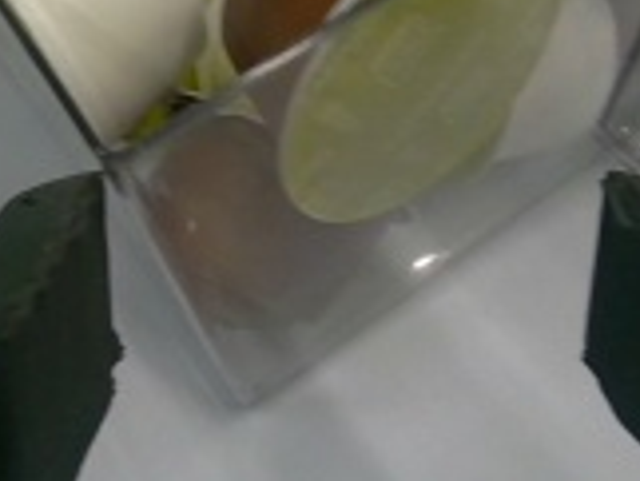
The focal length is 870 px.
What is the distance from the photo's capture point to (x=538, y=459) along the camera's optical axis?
172mm

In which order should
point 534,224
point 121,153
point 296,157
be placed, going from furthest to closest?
point 534,224, point 296,157, point 121,153

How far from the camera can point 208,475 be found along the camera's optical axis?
17.2cm

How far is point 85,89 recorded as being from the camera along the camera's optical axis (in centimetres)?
13.0

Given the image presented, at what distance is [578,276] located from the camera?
191mm

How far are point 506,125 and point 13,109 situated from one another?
12.8 centimetres

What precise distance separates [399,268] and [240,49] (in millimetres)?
75

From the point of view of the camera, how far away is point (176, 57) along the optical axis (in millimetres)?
144

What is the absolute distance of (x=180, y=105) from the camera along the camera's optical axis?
0.508 ft

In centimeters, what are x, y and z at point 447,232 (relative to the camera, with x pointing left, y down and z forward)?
(-2.8, -0.2, 19.4)

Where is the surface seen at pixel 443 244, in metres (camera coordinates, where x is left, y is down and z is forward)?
(-0.027, 0.001, 0.193)

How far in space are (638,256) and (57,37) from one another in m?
0.086

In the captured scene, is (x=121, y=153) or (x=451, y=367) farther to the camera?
(x=451, y=367)

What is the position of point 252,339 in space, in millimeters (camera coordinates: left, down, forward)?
(12, 18, 158)

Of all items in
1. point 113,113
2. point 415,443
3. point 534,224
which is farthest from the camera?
point 534,224

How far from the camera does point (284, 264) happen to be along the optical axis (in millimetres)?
140

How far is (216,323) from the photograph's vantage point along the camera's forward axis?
0.464 ft

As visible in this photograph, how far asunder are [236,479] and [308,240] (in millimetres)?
58

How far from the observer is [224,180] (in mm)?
108

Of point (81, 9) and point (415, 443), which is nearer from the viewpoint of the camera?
point (81, 9)

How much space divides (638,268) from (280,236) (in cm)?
5.5

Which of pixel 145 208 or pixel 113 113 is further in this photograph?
pixel 113 113
